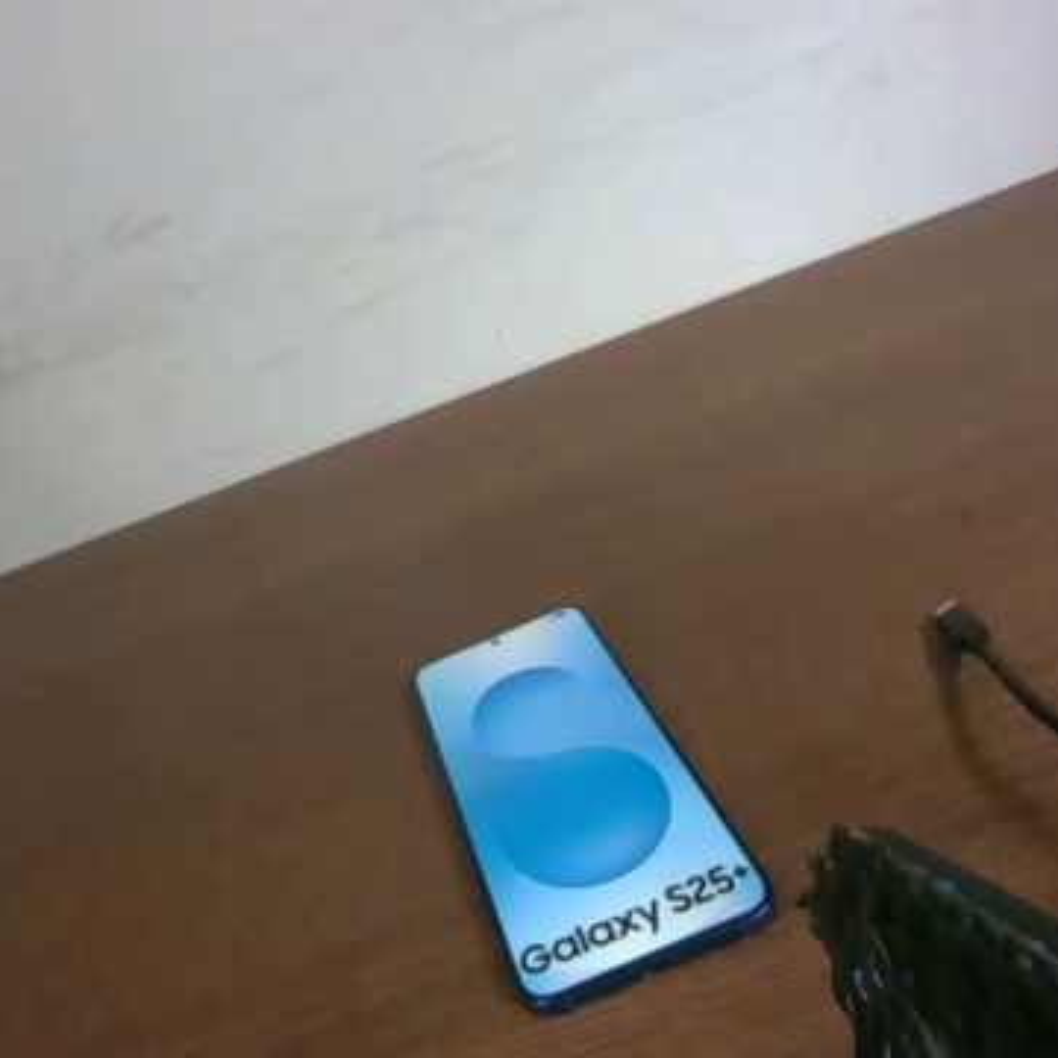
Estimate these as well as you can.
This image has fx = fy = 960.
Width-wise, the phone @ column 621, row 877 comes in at 7 centimeters.
